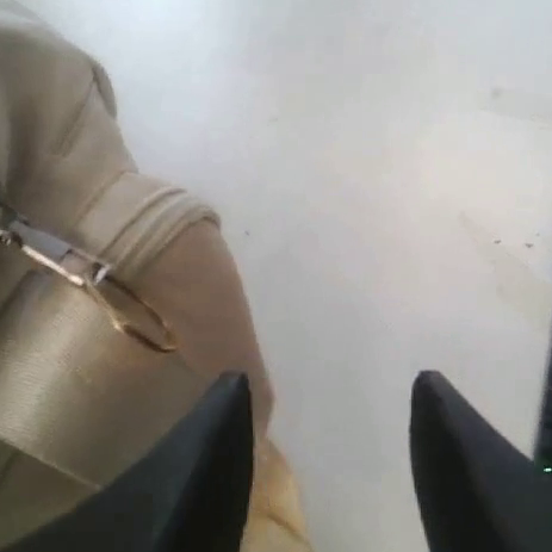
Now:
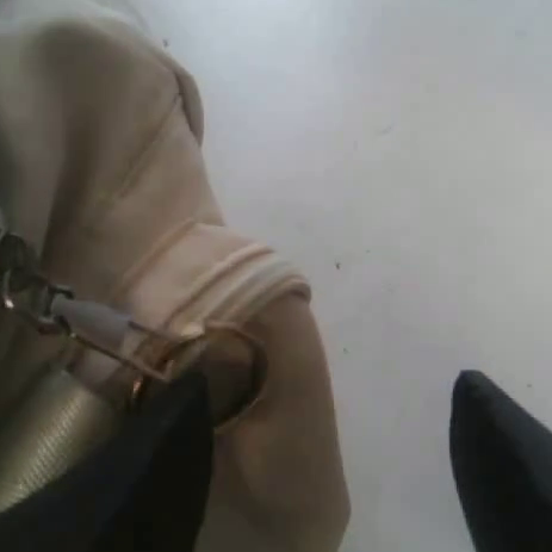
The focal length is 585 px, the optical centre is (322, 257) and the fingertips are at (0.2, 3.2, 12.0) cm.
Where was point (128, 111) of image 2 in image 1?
[57, 93]
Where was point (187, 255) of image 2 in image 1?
[121, 194]
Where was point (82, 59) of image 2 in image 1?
[18, 54]
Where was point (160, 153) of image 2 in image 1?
[86, 123]
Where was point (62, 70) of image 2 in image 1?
[4, 64]
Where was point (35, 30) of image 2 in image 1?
out of view
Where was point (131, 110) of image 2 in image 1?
[60, 92]
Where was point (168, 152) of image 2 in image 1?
[92, 122]
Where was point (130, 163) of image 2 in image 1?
[65, 131]
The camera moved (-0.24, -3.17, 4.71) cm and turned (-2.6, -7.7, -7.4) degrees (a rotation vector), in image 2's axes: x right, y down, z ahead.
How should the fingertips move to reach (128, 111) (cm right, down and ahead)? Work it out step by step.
Match in image 1: (57, 93)
Lens distortion: small
Without the rotation = (57, 93) rotated by (2.6, 7.7, 7.4) degrees = (167, 46)
Parallax in y = 46 - 111 = -65 px
Pixels from centre = 46 - 257 = -211 px
Depth = (focal length * move down - pixels from centre * move ahead) / parallax = (585 * (-3.17) - (-211) * 4.71) / (-65) = (-1854.45 - (-993.81)) / (-65) = -860.64 / (-65) = 13.2 cm
Right of the camera = (x - centre x) * depth / focal length = (128 - 322) * 13.2 / 585 = -4.4 cm
Down from the camera = (y - centre y) * depth / focal length = (111 - 257) * 13.2 / 585 = -3.3 cm
Offset = (right, down, depth) - fingertips = (-4.4, -3.3, 13.2) - (0.2, 3.2, 12.0) = (-4.6, -6.5, 1.2) cm
Between the fingers? no
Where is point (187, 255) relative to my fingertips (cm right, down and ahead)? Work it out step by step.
Match in image 1: (121, 194)
Lens distortion: small
Without the rotation = (121, 194) rotated by (2.6, 7.7, 7.4) degrees = (215, 150)
Parallax in y = 150 - 255 = -105 px
Pixels from centre = 150 - 257 = -107 px
Depth = (focal length * move down - pixels from centre * move ahead) / parallax = (585 * (-3.17) - (-107) * 4.71) / (-105) = (-1854.45 - (-503.97)) / (-105) = -1350.48 / (-105) = 12.9 cm
Right of the camera = (x - centre x) * depth / focal length = (187 - 322) * 12.9 / 585 = -3.0 cm
Down from the camera = (y - centre y) * depth / focal length = (255 - 257) * 12.9 / 585 = 0.0 cm
Offset = (right, down, depth) - fingertips = (-3.0, 0.0, 12.9) - (0.2, 3.2, 12.0) = (-3.2, -3.2, 0.9) cm
Between the fingers? no
